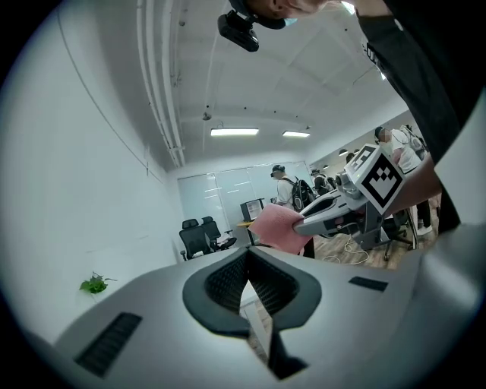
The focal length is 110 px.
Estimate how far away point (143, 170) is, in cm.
143.7
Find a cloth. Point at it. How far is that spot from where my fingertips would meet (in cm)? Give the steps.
Where the fingertips would meet: pixel (252, 245), depth ≈ 11.0 cm
Cloth: pixel (277, 227), depth ≈ 21.1 cm
Ahead = object depth − fingertip depth = 21.1 − 11.0 = 10.1 cm
Right of the fingertips ≈ 5.5 cm
Down from the fingertips ≈ 1.3 cm
Distance = √(ahead² + right² + down²) = √(10.1² + 5.5² + 1.3²) = 11.6 cm
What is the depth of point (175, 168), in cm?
294.3
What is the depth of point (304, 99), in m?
2.831
